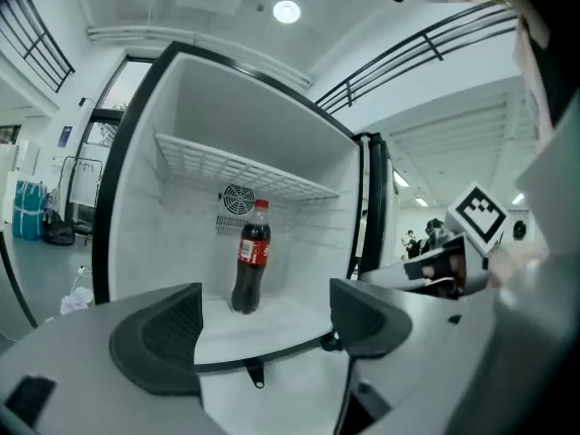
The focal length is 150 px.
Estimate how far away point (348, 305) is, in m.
0.064
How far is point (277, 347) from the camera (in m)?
0.237
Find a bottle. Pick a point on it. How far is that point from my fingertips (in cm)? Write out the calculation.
Where the fingertips would meet: pixel (280, 283), depth ≈ 11.0 cm
Bottle: pixel (255, 236), depth ≈ 30.2 cm
Ahead = object depth − fingertip depth = 30.2 − 11.0 = 19.2 cm
Right of the fingertips ≈ -3.7 cm
Down from the fingertips ≈ -0.7 cm
Straight-line distance = √(ahead² + right² + down²) = √(19.2² + (-3.7)² + (-0.7)²) = 19.6 cm
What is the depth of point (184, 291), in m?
0.065
